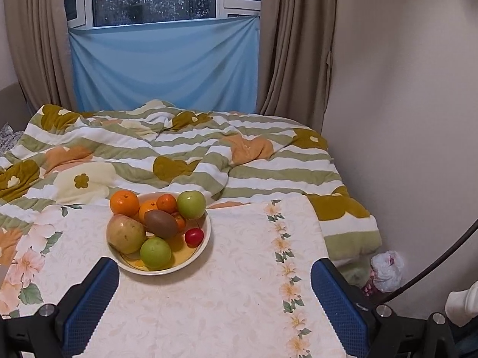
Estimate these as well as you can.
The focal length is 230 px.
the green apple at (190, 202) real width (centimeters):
5
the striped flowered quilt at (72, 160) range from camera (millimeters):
915
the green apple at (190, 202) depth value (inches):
16
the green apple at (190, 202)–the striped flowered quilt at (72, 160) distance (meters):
0.80
